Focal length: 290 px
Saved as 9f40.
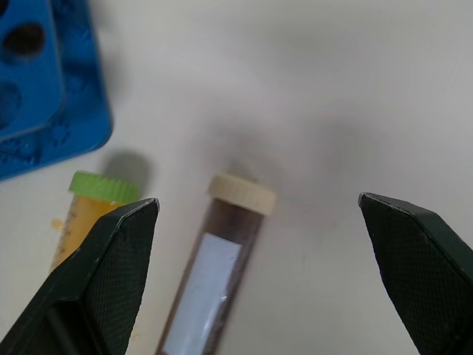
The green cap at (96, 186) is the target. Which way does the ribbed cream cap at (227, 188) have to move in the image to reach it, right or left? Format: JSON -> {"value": "left"}
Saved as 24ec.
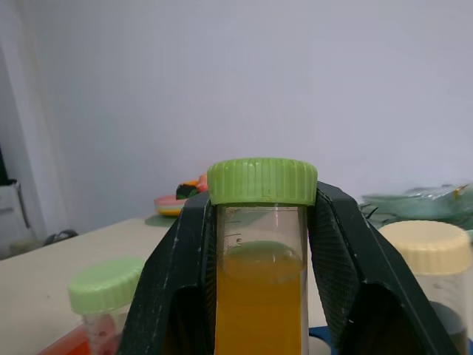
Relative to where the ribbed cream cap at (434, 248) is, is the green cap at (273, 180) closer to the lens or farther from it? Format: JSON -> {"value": "closer"}
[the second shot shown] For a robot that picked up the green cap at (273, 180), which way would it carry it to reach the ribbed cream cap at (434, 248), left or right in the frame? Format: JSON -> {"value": "right"}
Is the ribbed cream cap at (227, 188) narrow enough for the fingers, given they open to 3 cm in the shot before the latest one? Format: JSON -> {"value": true}
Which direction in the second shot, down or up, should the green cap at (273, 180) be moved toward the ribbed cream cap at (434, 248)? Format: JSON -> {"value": "down"}
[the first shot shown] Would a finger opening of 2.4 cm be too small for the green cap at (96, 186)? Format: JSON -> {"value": false}
